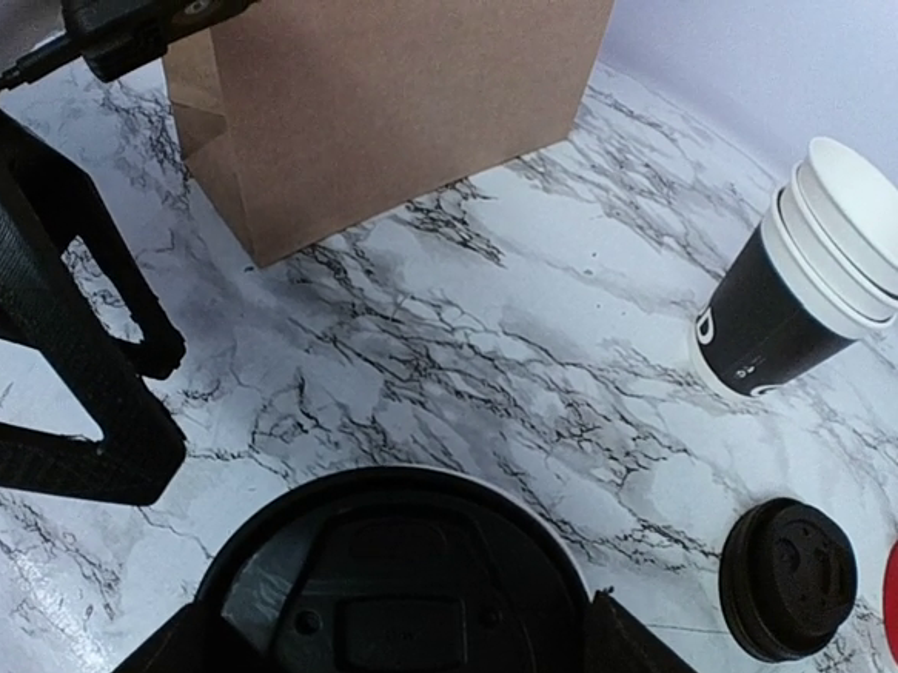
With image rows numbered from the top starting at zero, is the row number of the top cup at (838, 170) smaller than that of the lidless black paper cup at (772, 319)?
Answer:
Yes
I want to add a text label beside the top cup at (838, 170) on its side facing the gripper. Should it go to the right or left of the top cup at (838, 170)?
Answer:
Left
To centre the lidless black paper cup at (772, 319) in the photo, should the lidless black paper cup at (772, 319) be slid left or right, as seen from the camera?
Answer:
Left
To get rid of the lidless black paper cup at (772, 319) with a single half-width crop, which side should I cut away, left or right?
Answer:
Right
